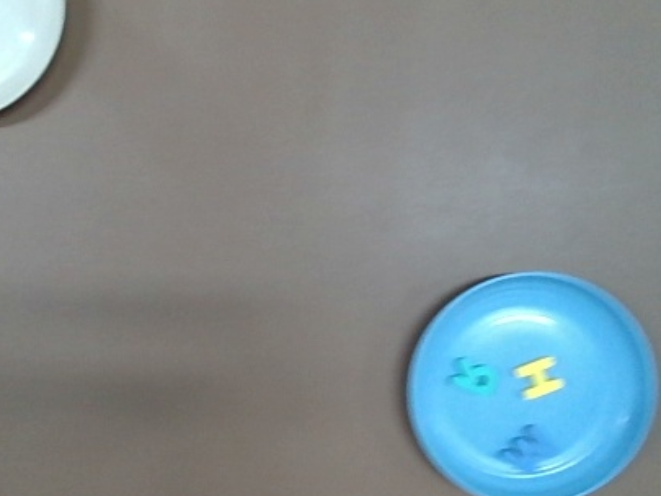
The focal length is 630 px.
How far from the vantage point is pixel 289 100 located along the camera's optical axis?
547mm

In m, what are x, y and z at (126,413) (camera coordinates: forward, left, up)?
(0.546, 0.184, -0.149)

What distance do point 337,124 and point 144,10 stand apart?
0.635 feet

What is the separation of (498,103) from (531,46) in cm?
5.3

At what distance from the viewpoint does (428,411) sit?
539 mm

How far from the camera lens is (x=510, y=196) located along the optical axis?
55.2cm

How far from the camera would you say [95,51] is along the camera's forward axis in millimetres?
543

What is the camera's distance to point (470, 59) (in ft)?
1.81

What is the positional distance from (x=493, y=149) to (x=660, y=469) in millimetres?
311

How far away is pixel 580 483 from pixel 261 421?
0.27 m

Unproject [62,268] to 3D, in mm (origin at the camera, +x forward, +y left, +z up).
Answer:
(544, 239, -18)

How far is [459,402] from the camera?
54.5 cm

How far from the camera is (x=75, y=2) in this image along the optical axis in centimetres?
54.2

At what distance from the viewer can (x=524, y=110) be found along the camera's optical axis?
1.811 ft
